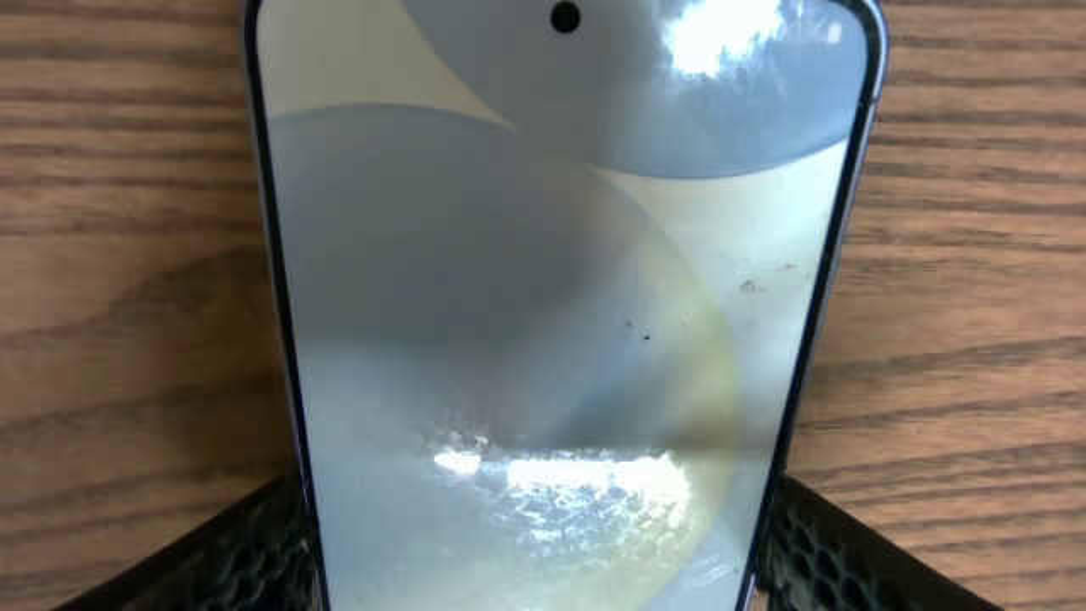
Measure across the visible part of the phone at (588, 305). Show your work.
Real size ≈ 7.4 cm
Opposite edges: (279, 305), (823, 305)
Size in pixels = 823 - 279 = 544 px
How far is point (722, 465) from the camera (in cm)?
8.4
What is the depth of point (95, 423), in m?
0.093
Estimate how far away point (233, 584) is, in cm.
7.0
